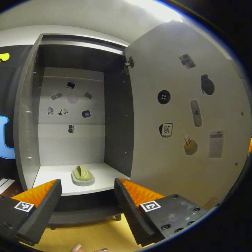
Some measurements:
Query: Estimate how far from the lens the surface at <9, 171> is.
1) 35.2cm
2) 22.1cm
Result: 1
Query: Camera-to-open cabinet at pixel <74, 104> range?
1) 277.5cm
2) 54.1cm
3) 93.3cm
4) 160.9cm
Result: 2
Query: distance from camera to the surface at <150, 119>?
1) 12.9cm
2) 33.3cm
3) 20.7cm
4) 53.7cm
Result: 2
